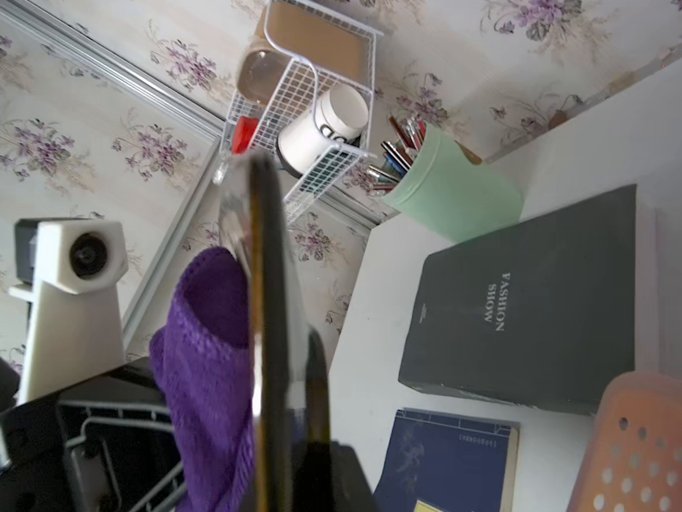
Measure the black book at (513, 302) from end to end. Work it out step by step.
True size ≈ 26.0 cm
Edges: (414, 306), (656, 297)
Size in pixels = sqrt((656 - 414)^2 + (306 - 297)^2) = 242 px
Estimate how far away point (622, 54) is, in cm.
45.5
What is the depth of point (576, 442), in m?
0.32
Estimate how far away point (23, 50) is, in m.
0.76
